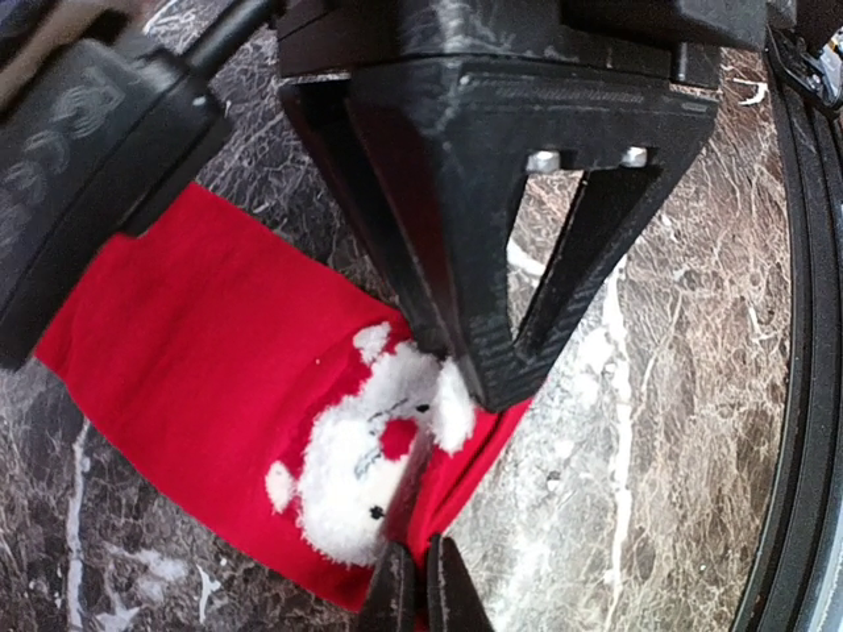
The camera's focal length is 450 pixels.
Relative to the hand, does the red sock at (198, 356) fall on the left or right?
left

Forward gap along the approach axis between gripper tips and the red sock at (198, 356)?
roughly 4 cm

Up or down from the gripper's aim in the wrist cam: how far to the red sock at (198, 356)?
up: 3 cm

